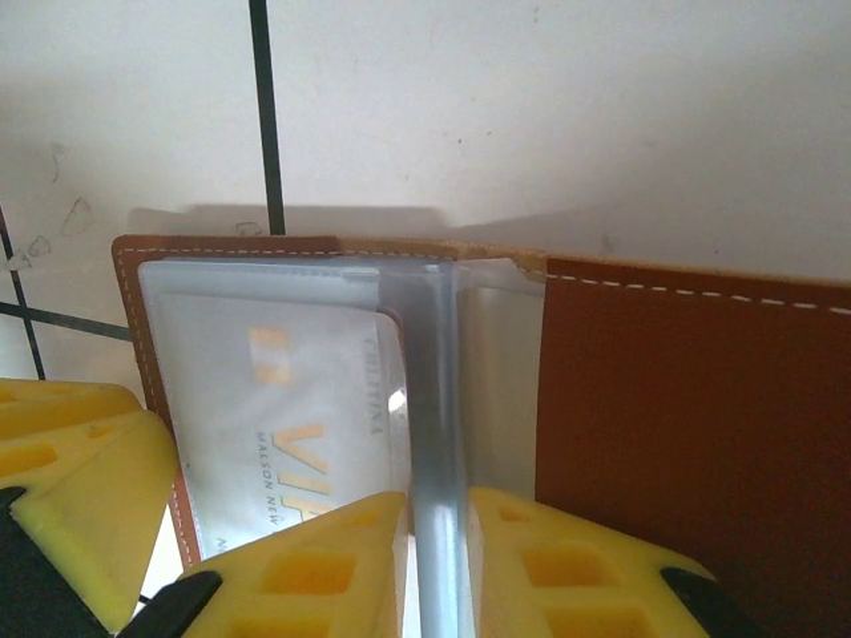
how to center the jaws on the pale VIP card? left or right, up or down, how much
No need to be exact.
30 mm to the left; 11 mm up

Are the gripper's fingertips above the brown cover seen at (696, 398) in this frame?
no

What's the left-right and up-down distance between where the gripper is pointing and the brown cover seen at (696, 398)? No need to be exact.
40 mm to the right; 25 mm up

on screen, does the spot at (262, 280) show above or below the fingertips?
above

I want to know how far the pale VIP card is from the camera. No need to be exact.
105 mm

